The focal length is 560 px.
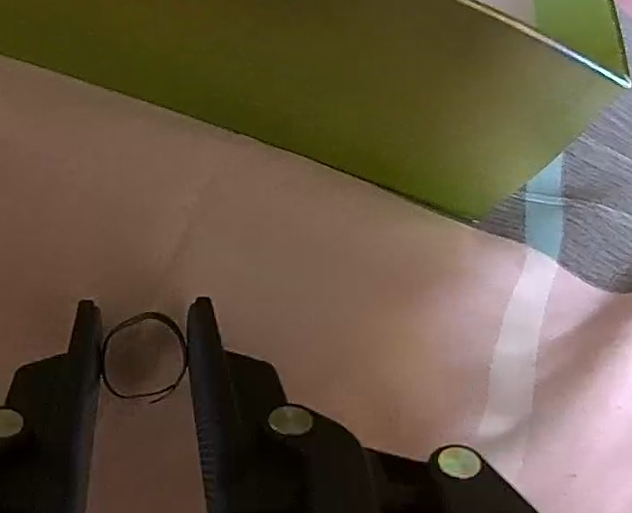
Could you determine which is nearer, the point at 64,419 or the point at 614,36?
the point at 64,419

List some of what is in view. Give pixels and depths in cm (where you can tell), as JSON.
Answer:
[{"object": "open green box", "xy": [156, 12], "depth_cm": 11.5}, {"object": "thin dark ring", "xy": [144, 393]}]

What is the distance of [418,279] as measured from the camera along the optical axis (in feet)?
0.509

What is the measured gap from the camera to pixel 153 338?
130 millimetres

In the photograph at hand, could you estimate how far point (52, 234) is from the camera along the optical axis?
129 millimetres

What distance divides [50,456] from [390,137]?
10.8cm

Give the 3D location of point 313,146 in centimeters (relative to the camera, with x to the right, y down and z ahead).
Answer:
(0.0, -3.0, 15.1)

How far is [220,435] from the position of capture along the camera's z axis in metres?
0.080

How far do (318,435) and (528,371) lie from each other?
0.100m

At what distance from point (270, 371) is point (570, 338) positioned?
0.370 feet

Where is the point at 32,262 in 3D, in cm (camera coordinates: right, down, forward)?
(-7.0, 0.3, 12.6)

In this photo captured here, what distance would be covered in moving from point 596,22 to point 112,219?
0.443 ft

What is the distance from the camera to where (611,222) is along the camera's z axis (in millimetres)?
186

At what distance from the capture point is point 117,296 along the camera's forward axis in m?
0.130

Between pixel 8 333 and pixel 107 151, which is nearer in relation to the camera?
pixel 8 333

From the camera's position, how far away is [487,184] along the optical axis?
0.149 meters

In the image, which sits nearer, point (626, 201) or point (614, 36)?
point (614, 36)

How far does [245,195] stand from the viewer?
0.148m
